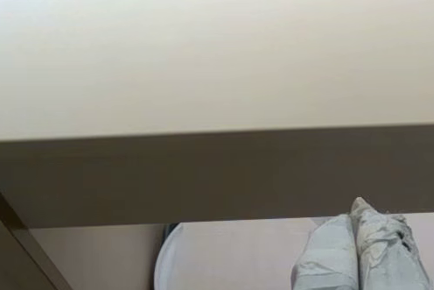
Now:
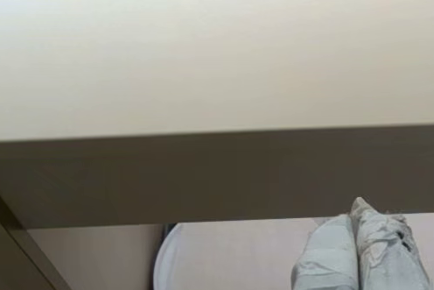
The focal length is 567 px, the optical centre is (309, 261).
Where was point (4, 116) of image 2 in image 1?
[7, 117]
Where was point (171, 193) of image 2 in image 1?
[173, 193]
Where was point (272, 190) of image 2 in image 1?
[273, 190]
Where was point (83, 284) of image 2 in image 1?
[84, 284]
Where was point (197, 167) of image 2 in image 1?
[198, 167]
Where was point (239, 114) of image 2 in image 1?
[240, 114]
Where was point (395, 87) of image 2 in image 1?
[394, 87]
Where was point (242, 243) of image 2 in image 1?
[243, 244]
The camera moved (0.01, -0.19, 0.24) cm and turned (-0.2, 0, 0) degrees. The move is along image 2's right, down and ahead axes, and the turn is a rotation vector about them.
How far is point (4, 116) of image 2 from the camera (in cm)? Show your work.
Same point in image 1: (7, 117)
Lens distortion: small
Without the rotation = (7, 117) rotated by (0.2, 0, 0) degrees = (7, 115)
Disparity in x = 7 - 4 = 3 px, too small to triangulate
Estimated depth ≈ 30.9 cm
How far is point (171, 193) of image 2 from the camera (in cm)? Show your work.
Same point in image 1: (173, 193)
Lens distortion: small
Without the rotation = (173, 193) rotated by (0.2, 0, 0) degrees = (173, 191)
Disparity in x = 173 - 171 = 2 px, too small to triangulate
Estimated depth ≈ 36.8 cm
